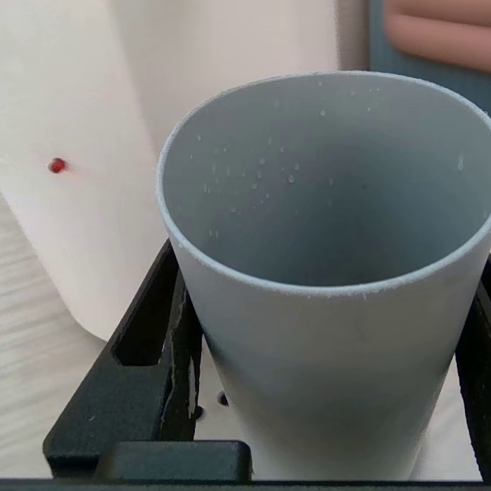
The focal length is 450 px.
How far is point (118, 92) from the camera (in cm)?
17.3
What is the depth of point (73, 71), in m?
0.17
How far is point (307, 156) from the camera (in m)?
0.12
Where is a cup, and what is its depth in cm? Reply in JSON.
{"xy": [333, 183], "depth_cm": 13.0}
